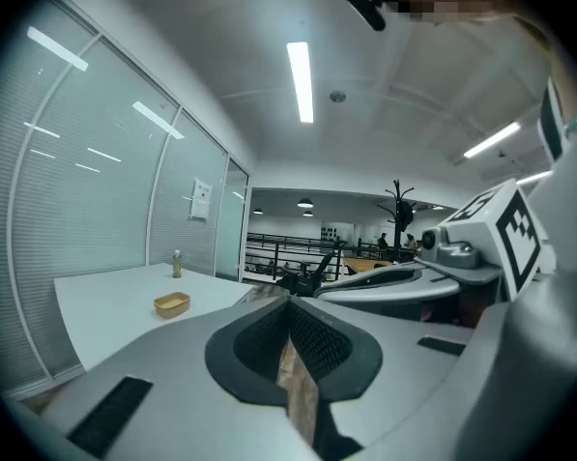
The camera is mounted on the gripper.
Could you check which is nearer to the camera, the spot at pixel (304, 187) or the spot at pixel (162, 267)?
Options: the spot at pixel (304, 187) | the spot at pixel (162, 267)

the spot at pixel (162, 267)

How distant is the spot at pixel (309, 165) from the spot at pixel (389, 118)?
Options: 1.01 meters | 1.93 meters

1.93 meters

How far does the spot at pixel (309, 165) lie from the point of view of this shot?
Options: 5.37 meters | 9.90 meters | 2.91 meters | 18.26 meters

2.91 meters

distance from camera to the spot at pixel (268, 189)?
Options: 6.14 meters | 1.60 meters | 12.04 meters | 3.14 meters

3.14 meters

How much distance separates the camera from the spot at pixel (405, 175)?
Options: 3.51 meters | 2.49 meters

2.49 meters

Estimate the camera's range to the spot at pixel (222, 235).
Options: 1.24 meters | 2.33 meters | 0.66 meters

2.33 meters

